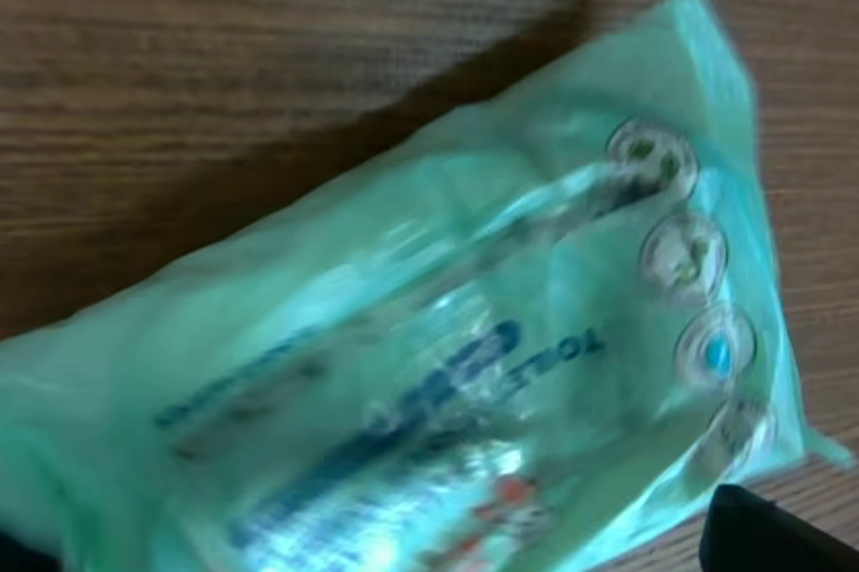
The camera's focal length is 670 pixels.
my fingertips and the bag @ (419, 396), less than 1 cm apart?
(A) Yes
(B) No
(B)

